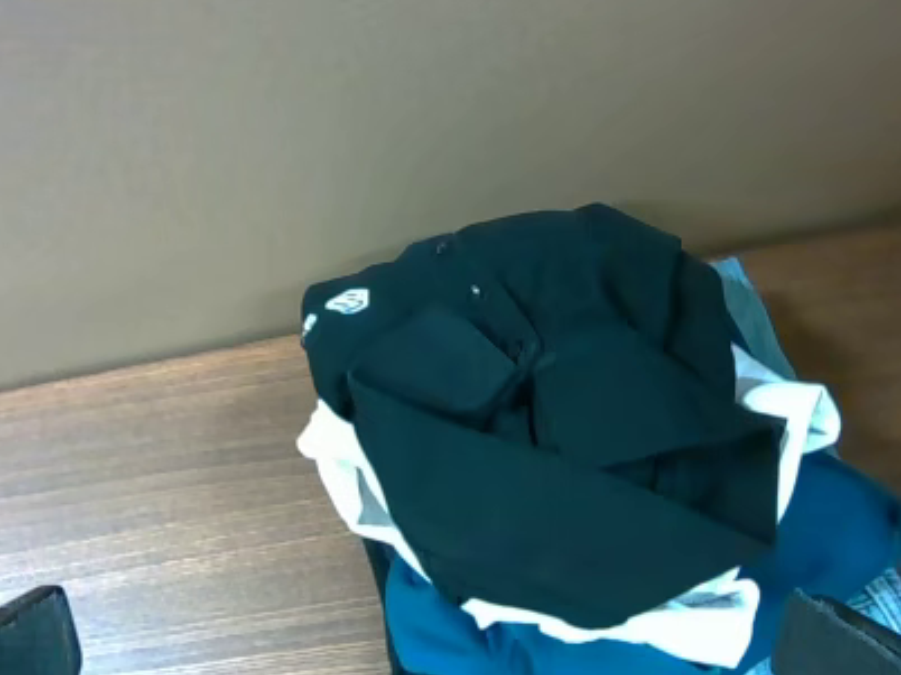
the black garment near (521,353) width across - 0.18 m
nearer the camera, the fabric near (848,528) or the white garment near (695,626) - The white garment
distance from the white garment near (695,626) to the small white logo near (350,301) - 0.22 m
range to the black garment near (521,353) - 0.34 m
